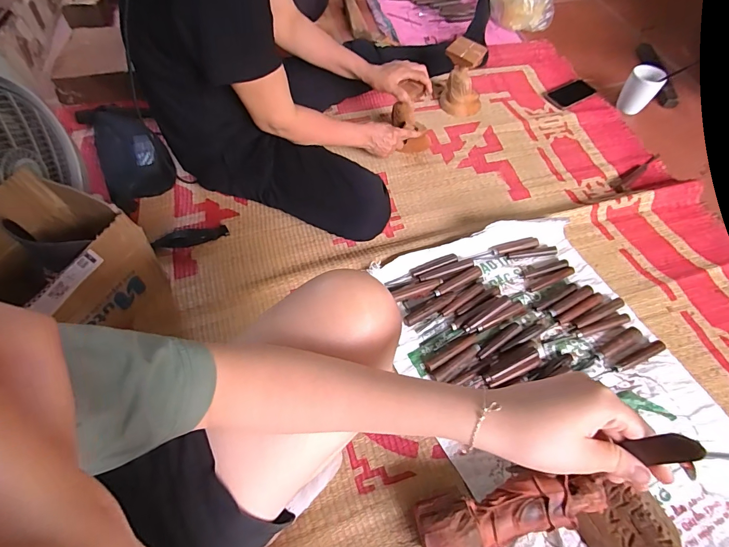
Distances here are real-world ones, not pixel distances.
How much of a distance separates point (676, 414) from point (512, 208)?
1.641 feet

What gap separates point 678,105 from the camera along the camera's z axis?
1097mm

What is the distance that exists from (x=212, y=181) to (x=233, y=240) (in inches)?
5.50

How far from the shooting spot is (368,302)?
355 mm

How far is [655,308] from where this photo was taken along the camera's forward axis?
756 millimetres

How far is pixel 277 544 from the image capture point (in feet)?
1.811

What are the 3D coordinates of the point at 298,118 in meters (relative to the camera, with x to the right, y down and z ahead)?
(-0.126, -0.297, 0.727)

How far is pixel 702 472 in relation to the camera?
592 millimetres

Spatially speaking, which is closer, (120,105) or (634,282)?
(634,282)

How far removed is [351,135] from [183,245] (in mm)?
436

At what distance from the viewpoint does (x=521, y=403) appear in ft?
0.863

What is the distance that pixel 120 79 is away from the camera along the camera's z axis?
3.258 ft

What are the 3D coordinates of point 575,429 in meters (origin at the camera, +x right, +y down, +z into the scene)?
(0.140, 0.103, 0.251)

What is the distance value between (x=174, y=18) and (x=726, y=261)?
115.9cm

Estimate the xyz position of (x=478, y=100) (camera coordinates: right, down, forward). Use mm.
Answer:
(316, -481, 1056)

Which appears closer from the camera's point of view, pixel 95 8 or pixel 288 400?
pixel 288 400

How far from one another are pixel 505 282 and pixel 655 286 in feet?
1.003

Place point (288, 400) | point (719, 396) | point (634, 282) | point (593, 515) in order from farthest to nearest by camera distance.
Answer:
point (634, 282) → point (719, 396) → point (593, 515) → point (288, 400)

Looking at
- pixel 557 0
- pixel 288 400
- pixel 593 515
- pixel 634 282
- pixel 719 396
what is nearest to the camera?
pixel 288 400

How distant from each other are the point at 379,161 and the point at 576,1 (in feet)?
3.775

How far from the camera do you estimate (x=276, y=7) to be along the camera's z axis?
76.7 centimetres

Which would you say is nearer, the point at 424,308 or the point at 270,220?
the point at 424,308

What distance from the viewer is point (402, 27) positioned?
51.61 inches
